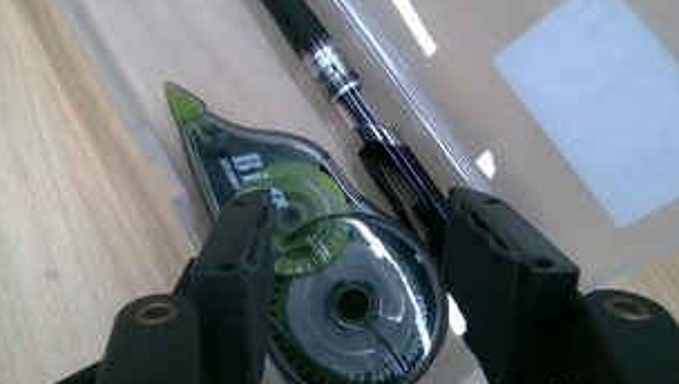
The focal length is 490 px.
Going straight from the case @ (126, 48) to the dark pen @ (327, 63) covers 6.3 centimeters.
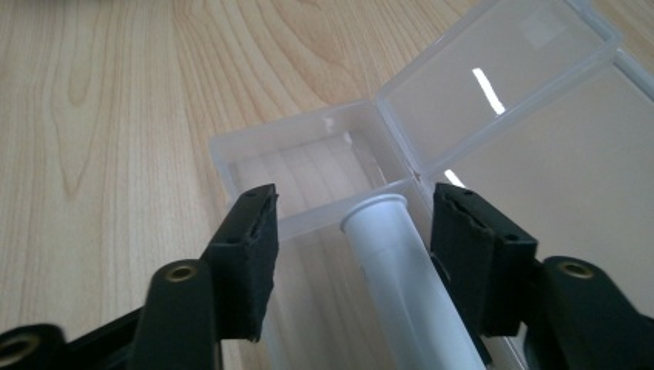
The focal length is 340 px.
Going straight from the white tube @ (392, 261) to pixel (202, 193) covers 8.8 centimeters.
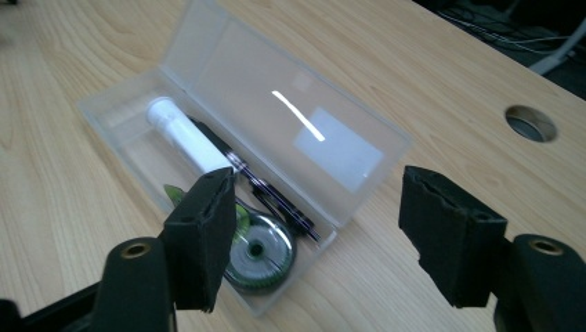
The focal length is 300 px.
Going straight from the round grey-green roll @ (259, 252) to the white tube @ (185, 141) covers 9.5 centimeters.
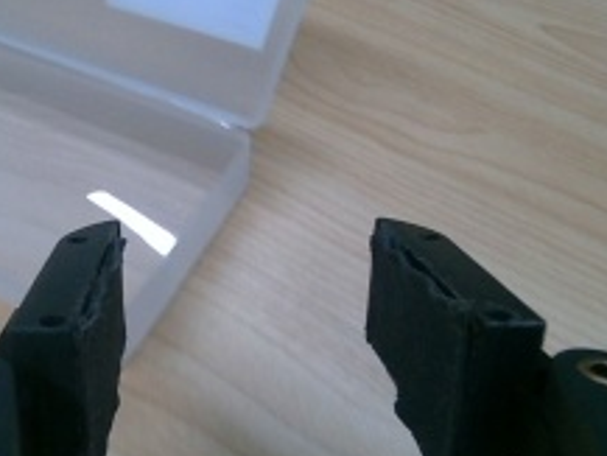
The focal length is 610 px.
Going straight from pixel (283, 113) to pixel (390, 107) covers 3.5 centimeters.
